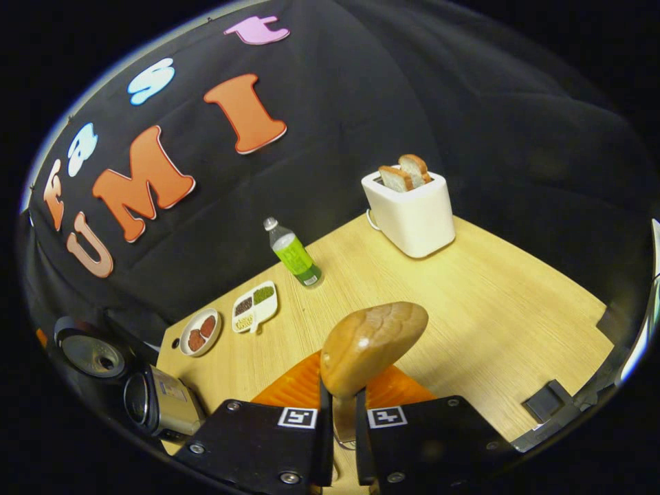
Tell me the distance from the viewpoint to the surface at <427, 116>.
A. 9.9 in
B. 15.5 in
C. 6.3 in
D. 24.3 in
D
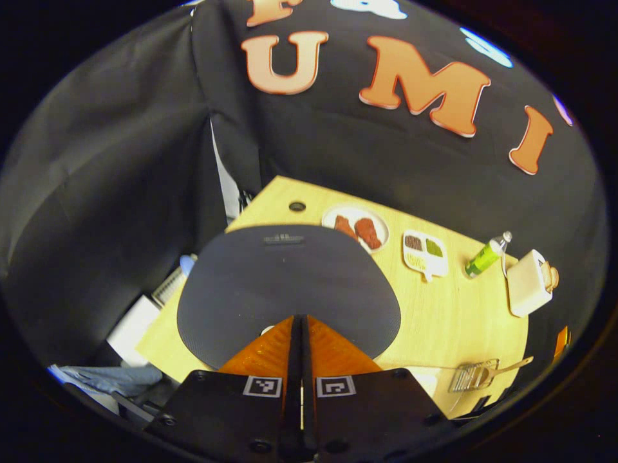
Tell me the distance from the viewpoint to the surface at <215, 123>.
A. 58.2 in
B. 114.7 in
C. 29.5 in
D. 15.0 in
C
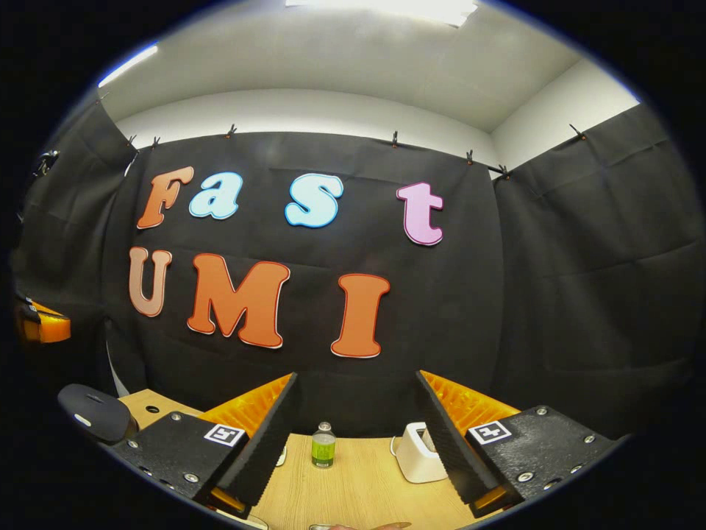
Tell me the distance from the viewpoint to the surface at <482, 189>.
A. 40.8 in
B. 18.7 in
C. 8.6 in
A
